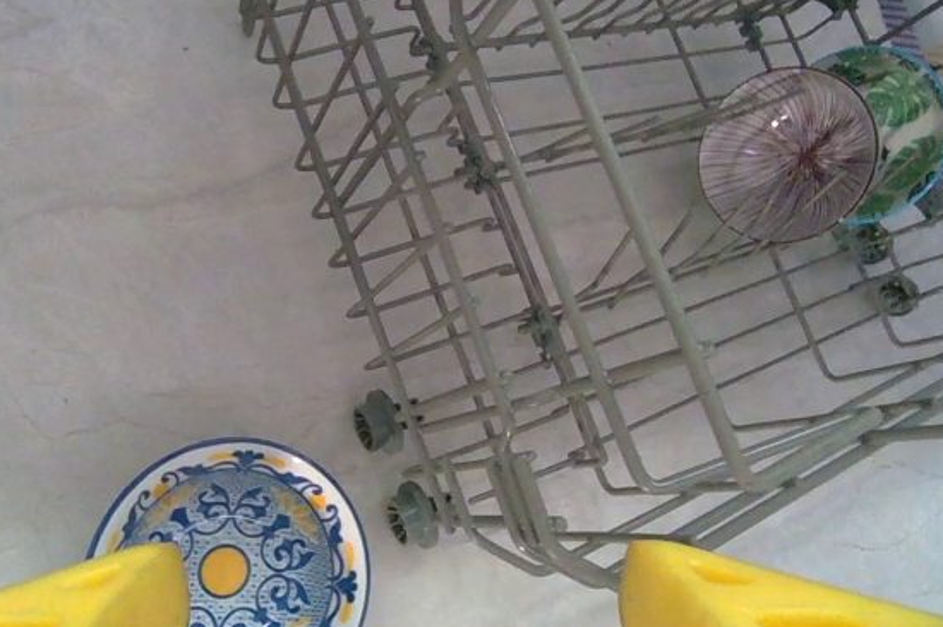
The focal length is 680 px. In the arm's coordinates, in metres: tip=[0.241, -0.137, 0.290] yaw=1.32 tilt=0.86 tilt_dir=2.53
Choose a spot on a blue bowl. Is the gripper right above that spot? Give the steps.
Blue bowl: at (227, 571)
Going straight down, the gripper lands at: (193, 566)
Error right in the image ~ 0.015 m
Error up in the image ~ -0.002 m
Image right, in the arm's axes = (cos(yaw), sin(yaw)) = (cos(1.32), sin(1.32)) = (0.248, 0.969)
Image up, in the arm's axes = (-sin(yaw), cos(yaw)) = (-0.969, 0.248)
Move = error right * image right + error up * image up = 0.015 * (0.248, 0.969) + (-0.002) * (-0.969, 0.248) = (0.006, 0.014) m
Goal = tip + move = (0.241, -0.137) + (0.006, 0.014) = (0.247, -0.123) m
Length of the move = sqrt(0.006**2 + 0.014**2) = 0.015 m
Lined up (within 0.02 m)? 0.015 < 0.02, so yes
